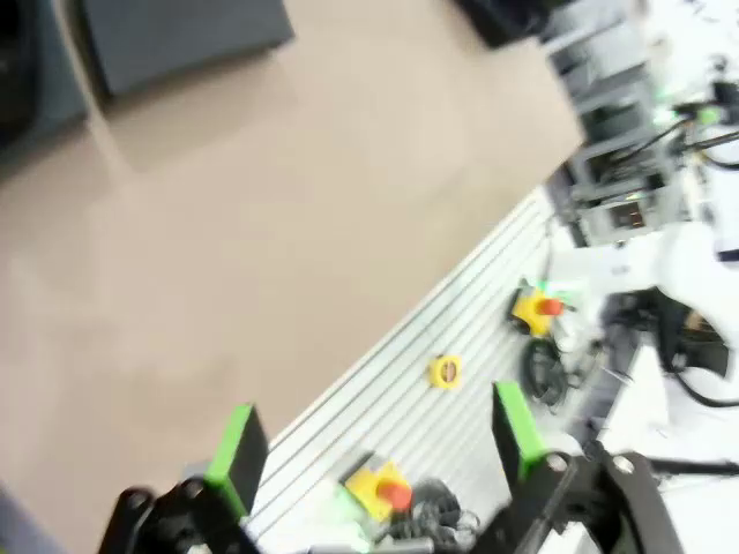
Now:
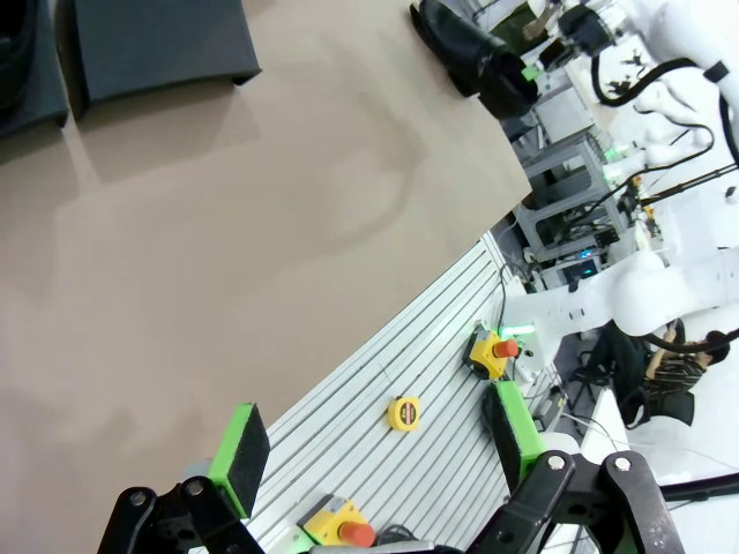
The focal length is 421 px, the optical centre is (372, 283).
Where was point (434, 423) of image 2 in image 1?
[475, 378]
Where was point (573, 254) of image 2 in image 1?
[620, 195]
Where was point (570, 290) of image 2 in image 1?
[617, 247]
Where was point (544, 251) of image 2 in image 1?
[592, 188]
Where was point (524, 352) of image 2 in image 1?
[568, 308]
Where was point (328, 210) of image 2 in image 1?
[371, 178]
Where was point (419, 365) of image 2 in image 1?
[462, 322]
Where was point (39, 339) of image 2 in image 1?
[86, 339]
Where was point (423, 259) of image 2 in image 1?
[469, 222]
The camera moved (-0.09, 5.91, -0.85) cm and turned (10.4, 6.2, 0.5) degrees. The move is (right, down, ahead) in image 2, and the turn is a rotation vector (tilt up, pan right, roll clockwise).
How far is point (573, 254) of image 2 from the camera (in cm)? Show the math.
Same point in image 1: (620, 195)
Lens distortion: too large to triangulate
Depth: about 265.5 cm
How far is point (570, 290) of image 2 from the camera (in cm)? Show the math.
Same point in image 1: (617, 247)
Lens distortion: too large to triangulate
Depth: about 85.4 cm
